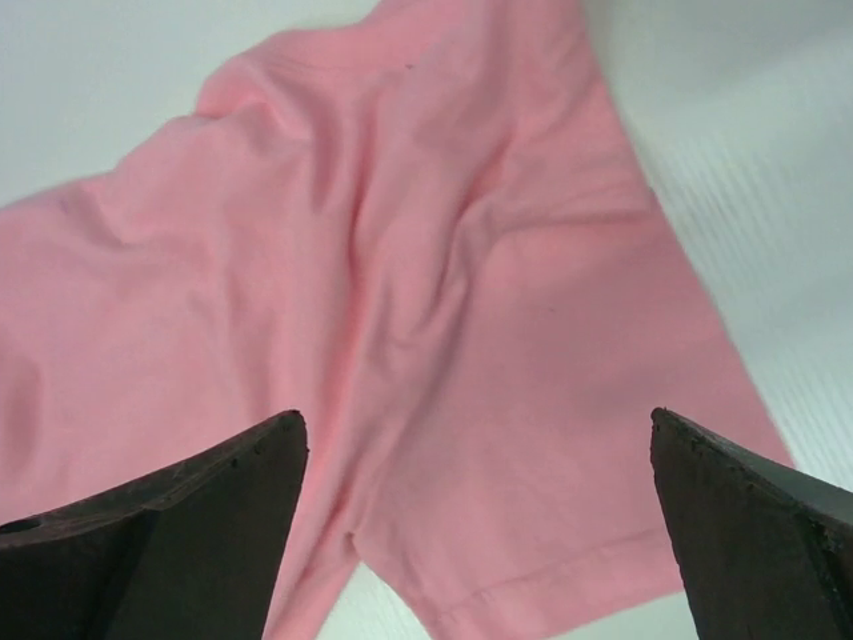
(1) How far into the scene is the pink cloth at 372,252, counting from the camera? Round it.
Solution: 25 cm
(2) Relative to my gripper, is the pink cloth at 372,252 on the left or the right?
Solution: left
